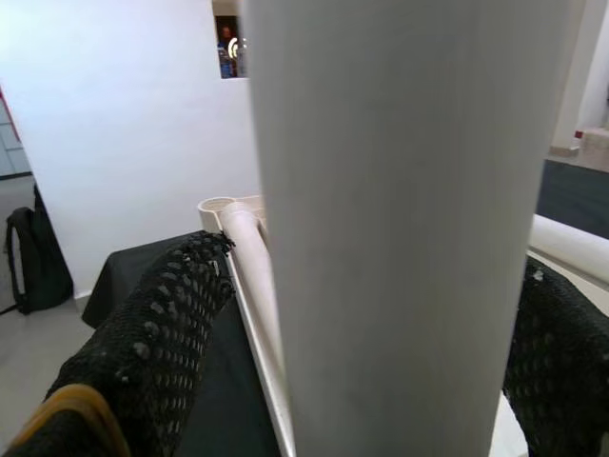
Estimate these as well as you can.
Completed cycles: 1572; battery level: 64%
Prompt: closer one? the surface at (214, 251) / the leg at (400, 239)
Response: leg at (400, 239)

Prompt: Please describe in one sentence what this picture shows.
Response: A large white cylindrical object stands upright close to the camera between two black textured gripper fingers, with other white parts, a dark surface and a white wall behind it.

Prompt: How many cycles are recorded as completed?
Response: The record states that 1572 cycles have been completed.

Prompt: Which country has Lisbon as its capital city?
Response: Lisbon is the capital city of Portugal.

Prompt: What's the distance between the surface at (534, 376) and the surface at (343, 438)? I need it in m.
Response: 0.036

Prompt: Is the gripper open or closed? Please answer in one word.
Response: Open

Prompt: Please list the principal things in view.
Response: White cylinder, white parts, black gripper fingers, dark surface, black backpack, white wall

